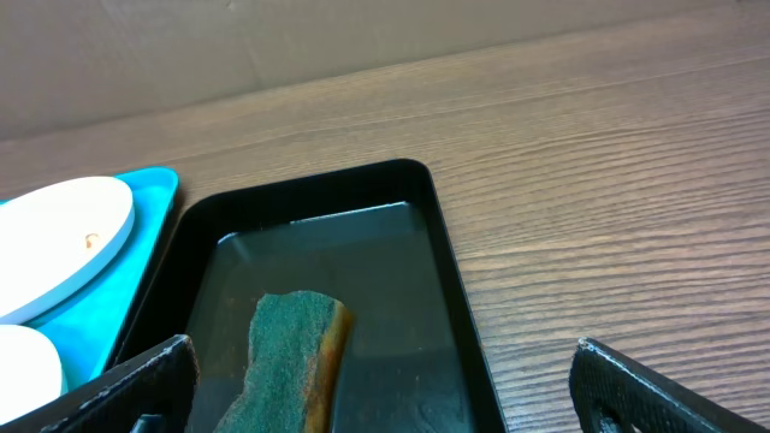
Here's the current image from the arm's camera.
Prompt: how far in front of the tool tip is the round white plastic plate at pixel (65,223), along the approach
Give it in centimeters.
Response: 26.1 cm

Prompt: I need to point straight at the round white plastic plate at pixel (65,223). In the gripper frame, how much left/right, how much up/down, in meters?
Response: Left: 0.306 m; down: 0.091 m

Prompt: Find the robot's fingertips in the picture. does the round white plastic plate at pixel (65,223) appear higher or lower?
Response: Higher

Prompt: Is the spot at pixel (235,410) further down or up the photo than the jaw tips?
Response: Down

